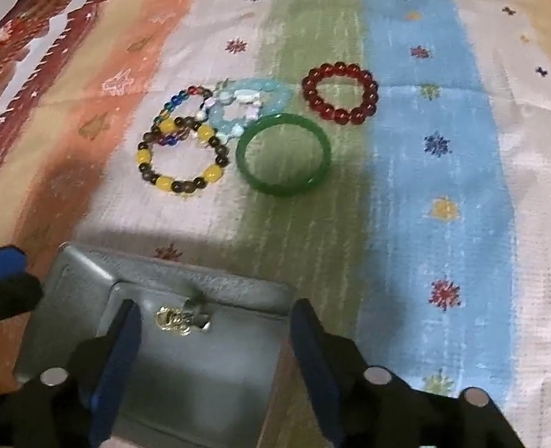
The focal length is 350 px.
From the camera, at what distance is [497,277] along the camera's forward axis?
20.3 centimetres

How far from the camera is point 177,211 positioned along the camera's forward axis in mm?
262

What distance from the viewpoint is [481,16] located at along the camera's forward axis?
31.6 centimetres

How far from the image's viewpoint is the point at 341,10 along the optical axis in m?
0.348

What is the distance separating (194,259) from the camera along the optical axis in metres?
0.242

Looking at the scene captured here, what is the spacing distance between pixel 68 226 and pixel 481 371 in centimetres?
33.3

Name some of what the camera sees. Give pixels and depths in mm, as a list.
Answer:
- striped cloth (476, 138): 251 mm

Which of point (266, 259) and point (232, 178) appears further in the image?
point (232, 178)

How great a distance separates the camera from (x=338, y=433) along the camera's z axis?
69 millimetres

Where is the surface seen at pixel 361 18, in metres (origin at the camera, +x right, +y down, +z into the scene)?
(0.104, -0.225, 0.337)

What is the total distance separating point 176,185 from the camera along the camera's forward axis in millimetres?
266

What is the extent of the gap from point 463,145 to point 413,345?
16.0 cm

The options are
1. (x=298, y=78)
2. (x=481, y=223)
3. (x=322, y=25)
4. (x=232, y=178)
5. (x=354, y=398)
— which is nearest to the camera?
(x=354, y=398)

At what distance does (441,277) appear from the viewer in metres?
0.210

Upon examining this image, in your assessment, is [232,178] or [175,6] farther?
[175,6]

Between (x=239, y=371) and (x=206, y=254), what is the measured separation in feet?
0.278

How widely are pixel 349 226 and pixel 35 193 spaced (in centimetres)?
29.6

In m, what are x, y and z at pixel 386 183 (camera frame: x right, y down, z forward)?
(0.082, -0.029, 0.248)
